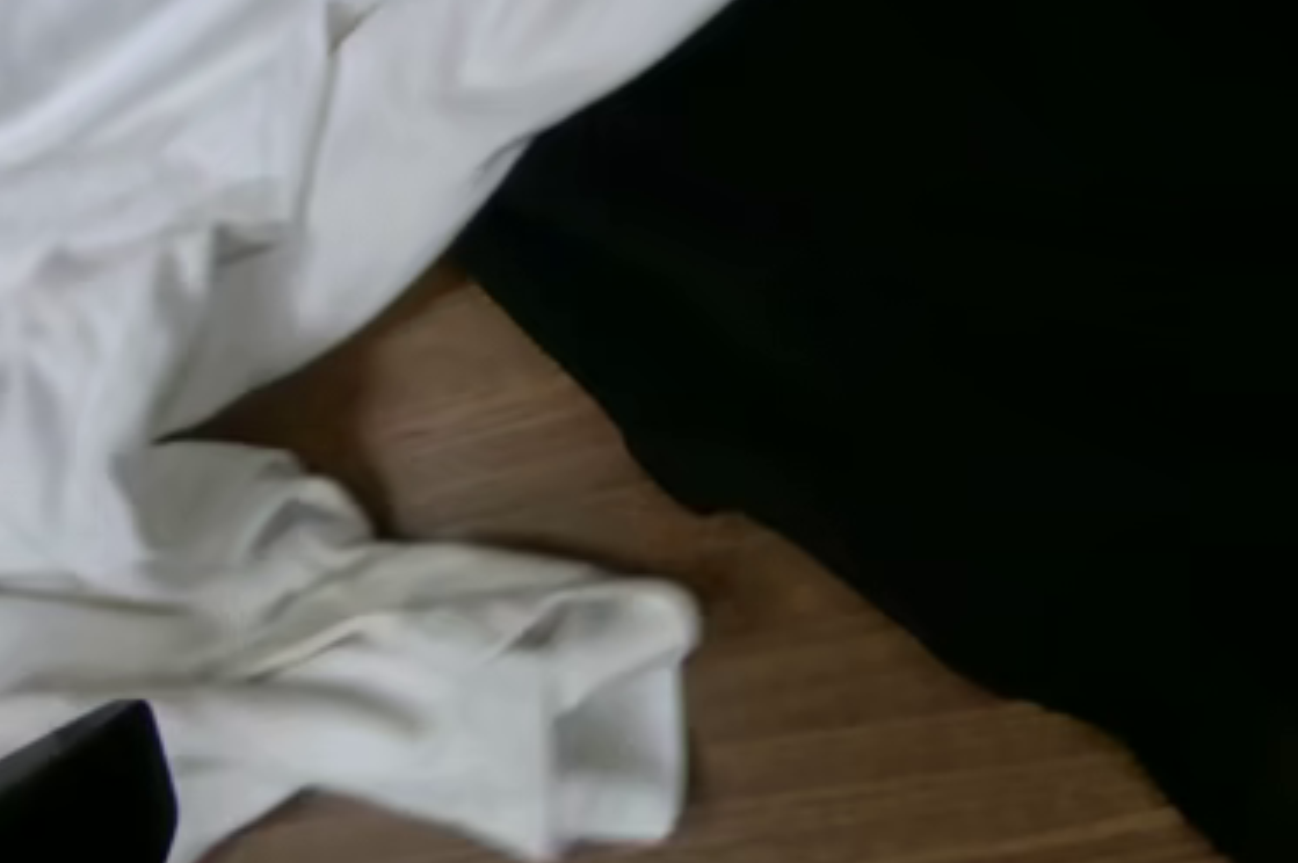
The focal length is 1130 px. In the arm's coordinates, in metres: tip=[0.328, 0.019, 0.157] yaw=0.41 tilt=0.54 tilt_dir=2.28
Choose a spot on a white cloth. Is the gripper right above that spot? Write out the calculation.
White cloth: pixel (130, 5)
Going straight down, the gripper lands at: (866, 564)
Offset right in the picture ≈ -0.203 m
Offset up in the picture ≈ 0.149 m
Picture right, in the arm's axes = (cos(yaw), sin(yaw)) = (cos(0.41), sin(0.41)) = (0.917, 0.399)
Picture up, in the arm's axes = (-sin(yaw), cos(yaw)) = (-0.399, 0.917)
Move = offset right × picture right + offset up × picture up = -0.203 × (0.917, 0.399) + 0.149 × (-0.399, 0.917) = (-0.246, 0.056) m
New position = tip + move = (0.328, 0.019) + (-0.246, 0.056) = (0.082, 0.075) m
Length of the move = √((-0.246)² + 0.056²) = 0.252 m
Lined up (within 0.02 m)? 0.252 ≥ 0.02, so no
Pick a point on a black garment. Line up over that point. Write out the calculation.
Black garment: pixel (1198, 252)
Going straight down, the gripper lands at: (866, 564)
Offset right in the picture ≈ 0.075 m
Offset up in the picture ≈ 0.071 m
Picture right, in the arm's axes = (cos(yaw), sin(yaw)) = (cos(0.41), sin(0.41)) = (0.917, 0.399)
Picture up, in the arm's axes = (-sin(yaw), cos(yaw)) = (-0.399, 0.917)
Move = offset right × picture right + offset up × picture up = 0.075 × (0.917, 0.399) + 0.071 × (-0.399, 0.917) = (0.040, 0.095) m
New position = tip + move = (0.328, 0.019) + (0.040, 0.095) = (0.368, 0.114) m
Length of the move = √(0.040² + 0.095²) = 0.103 m
Lined up to begin with (within 0.02 m)? 0.103 ≥ 0.02, so no
